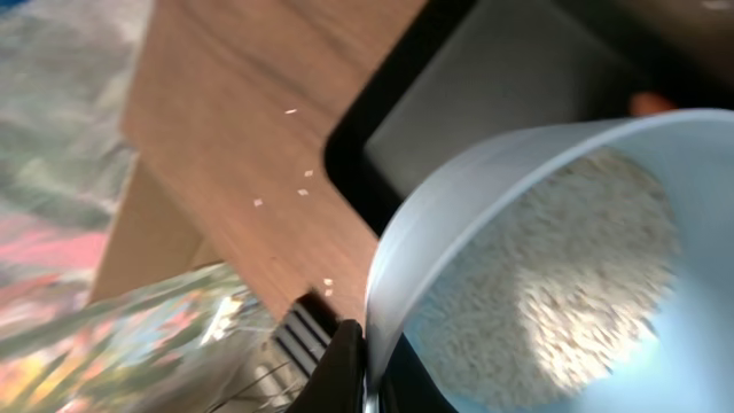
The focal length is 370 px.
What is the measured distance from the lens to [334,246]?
33.0cm

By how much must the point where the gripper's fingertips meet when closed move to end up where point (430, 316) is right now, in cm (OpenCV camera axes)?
(1.9, -0.1, 1.5)

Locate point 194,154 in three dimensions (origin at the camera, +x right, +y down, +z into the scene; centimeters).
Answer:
(-19.4, -5.8, 40.9)

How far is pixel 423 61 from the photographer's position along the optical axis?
26.2 centimetres

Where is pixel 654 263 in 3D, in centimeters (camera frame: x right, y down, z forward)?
(8.2, 1.6, 10.6)

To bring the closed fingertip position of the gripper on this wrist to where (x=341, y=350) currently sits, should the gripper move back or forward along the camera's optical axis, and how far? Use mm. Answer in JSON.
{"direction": "back", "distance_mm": 21}

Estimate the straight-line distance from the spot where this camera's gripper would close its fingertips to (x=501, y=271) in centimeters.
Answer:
4.4

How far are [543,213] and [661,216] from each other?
3.3 centimetres

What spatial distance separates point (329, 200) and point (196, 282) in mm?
752

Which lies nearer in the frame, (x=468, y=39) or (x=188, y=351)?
(x=468, y=39)

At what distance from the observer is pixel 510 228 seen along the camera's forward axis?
104 mm

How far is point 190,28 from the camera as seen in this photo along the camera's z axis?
1.266 ft

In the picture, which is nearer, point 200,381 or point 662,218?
point 662,218

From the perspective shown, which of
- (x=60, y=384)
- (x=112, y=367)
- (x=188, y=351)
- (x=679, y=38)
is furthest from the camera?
(x=188, y=351)

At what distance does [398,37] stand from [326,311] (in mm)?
241

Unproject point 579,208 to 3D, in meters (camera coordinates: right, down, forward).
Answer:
(0.057, 0.000, 0.101)

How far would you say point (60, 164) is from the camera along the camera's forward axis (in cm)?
47.5

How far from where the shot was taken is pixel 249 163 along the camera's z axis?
369 millimetres

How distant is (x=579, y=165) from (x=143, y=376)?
1.317 metres

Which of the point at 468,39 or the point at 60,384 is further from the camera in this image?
the point at 60,384

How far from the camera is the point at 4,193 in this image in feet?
1.480

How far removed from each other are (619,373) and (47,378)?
1026 millimetres

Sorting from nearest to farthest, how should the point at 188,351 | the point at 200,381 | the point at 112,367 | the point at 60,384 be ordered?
the point at 60,384, the point at 112,367, the point at 188,351, the point at 200,381

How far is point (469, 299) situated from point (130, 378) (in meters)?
1.227

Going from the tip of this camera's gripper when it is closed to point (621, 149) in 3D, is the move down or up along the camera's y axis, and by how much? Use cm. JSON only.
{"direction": "up", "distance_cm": 4.8}

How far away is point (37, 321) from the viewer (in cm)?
63.4

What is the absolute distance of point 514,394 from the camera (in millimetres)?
117
